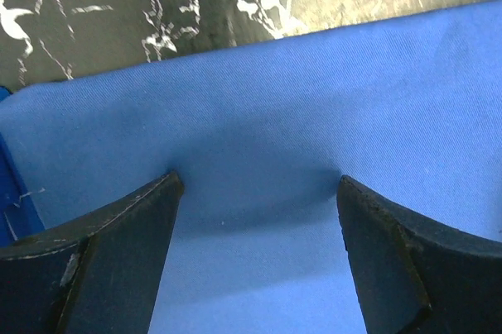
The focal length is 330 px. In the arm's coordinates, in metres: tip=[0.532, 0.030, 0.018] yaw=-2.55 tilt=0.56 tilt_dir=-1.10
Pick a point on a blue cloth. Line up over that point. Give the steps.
Blue cloth: at (411, 106)
Where the gripper would land: (255, 178)
Gap right in the image ≈ 0.068 m
Gap up in the image ≈ 0.034 m
Image right, in the arm's axes = (cos(yaw), sin(yaw)) = (cos(-2.55), sin(-2.55)) = (-0.830, -0.558)
Image up, in the arm's axes = (-sin(yaw), cos(yaw)) = (0.558, -0.830)
Move = gap right * image right + gap up * image up = 0.068 * (-0.830, -0.558) + 0.034 * (0.558, -0.830) = (-0.037, -0.066) m
Goal = tip + move = (0.532, 0.030) + (-0.037, -0.066) = (0.495, -0.036) m
Length of the move = sqrt((-0.037)^2 + (-0.066)^2) = 0.076 m
Lined up before moving (within 0.02 m)? 0.076 >= 0.02, so no
